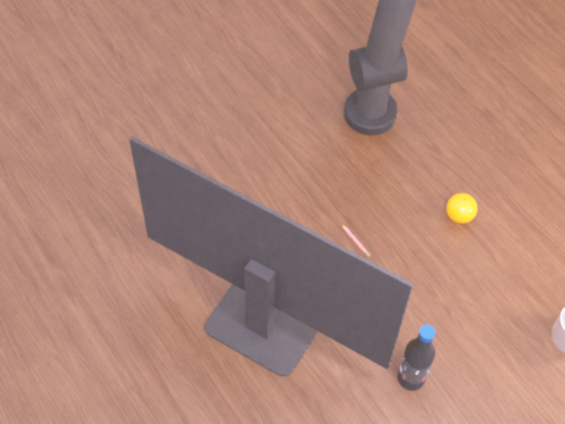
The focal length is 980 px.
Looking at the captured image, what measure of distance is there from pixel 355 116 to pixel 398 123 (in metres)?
0.117

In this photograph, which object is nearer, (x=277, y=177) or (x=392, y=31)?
(x=392, y=31)

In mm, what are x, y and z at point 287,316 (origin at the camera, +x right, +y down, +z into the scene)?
(11, 229, 2139)

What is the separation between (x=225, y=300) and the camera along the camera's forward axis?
7.074ft

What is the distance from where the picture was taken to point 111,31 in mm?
2572

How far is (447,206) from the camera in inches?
89.32

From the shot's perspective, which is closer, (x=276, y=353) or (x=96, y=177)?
(x=276, y=353)

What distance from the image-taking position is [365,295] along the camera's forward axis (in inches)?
69.57

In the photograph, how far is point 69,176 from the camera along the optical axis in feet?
7.647

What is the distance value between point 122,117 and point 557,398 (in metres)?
1.217

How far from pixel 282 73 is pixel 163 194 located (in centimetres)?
72.6

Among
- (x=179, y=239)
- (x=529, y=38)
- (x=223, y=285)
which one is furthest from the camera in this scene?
(x=529, y=38)

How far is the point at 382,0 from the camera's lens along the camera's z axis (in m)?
2.022

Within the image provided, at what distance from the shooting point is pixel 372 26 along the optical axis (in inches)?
83.79

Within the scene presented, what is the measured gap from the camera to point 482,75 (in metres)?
2.522

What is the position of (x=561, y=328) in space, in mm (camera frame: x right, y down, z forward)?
(591, 247, 2079)

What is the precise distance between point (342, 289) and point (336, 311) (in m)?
0.098

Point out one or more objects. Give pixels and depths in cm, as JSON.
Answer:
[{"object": "monitor", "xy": [268, 269], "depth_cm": 189.3}]
